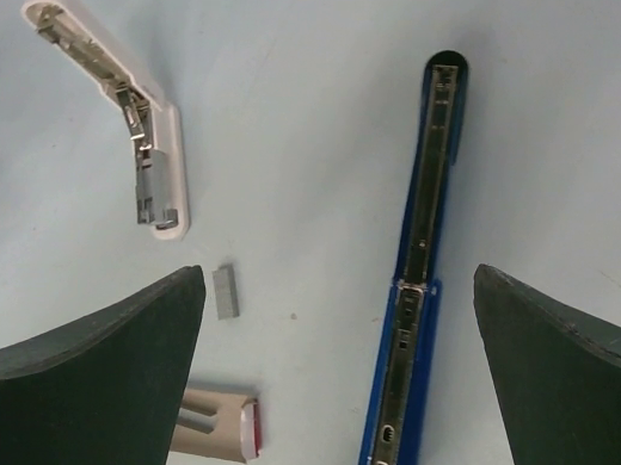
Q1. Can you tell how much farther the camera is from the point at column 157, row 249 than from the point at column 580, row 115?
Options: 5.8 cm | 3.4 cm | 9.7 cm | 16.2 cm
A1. 9.7 cm

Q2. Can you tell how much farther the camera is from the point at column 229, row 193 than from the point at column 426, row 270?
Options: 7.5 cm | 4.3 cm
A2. 7.5 cm

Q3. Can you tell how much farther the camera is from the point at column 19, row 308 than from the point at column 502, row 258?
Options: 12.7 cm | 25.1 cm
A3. 12.7 cm

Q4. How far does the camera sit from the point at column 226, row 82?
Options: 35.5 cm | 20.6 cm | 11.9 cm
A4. 35.5 cm

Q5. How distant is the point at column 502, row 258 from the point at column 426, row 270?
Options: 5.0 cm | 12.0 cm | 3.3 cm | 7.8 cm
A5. 5.0 cm

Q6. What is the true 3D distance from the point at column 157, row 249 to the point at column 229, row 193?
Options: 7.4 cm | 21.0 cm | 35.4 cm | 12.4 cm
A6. 7.4 cm

